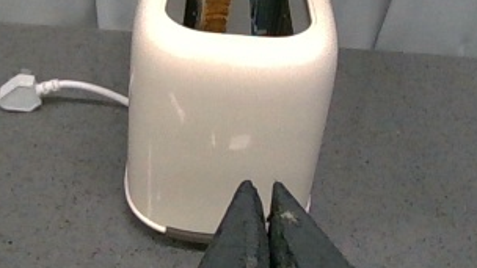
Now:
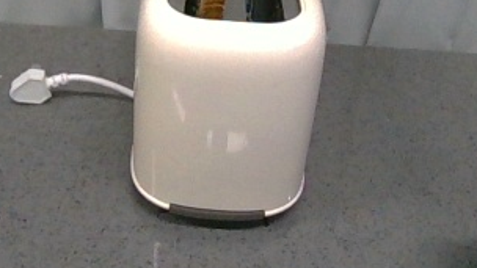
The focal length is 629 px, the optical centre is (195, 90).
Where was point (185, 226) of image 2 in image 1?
[182, 250]
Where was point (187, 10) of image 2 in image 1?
[187, 17]
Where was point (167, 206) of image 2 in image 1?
[163, 229]
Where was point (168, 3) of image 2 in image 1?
[166, 13]
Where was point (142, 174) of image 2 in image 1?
[136, 194]
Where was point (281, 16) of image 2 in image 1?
[289, 27]
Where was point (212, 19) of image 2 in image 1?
[214, 32]
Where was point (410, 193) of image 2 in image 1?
[422, 213]
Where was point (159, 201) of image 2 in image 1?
[154, 224]
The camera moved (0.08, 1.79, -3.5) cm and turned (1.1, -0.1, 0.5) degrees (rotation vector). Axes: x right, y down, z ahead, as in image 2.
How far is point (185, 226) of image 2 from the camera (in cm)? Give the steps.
Same point in image 1: (182, 250)
Lens distortion: small
Without the rotation = (182, 250) rotated by (-1.1, 0.1, -0.5) degrees = (184, 263)
Disparity in y = 263 - 226 = 37 px
Pixels from centre = 263 - 90 = 173 px
Depth = (focal length × move down - pixels from centre × move ahead) / disparity = (629 × 1.79 - 173 × (-3.5)) / 37 = (1125.91 - (-605.5)) / 37 = 1731.41 / 37 = 46.8 cm
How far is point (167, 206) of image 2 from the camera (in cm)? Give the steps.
Same point in image 1: (163, 229)
Lens distortion: small
Without the rotation = (163, 229) rotated by (-1.1, 0.1, -0.5) degrees = (165, 242)
Disparity in y = 242 - 206 = 36 px
Pixels from centre = 242 - 90 = 152 px
Depth = (focal length × move down - pixels from centre × move ahead) / disparity = (629 × 1.79 - 152 × (-3.5)) / 36 = (1125.91 - (-532)) / 36 = 1657.91 / 36 = 46.1 cm
